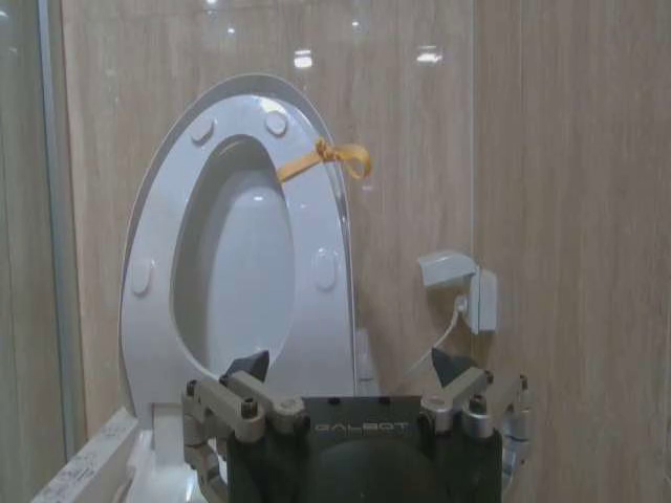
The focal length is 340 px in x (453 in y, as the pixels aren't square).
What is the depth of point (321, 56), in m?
0.82
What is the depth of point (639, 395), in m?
0.34
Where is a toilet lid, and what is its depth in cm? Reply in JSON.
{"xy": [236, 262], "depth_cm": 56.4}
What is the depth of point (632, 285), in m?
0.35
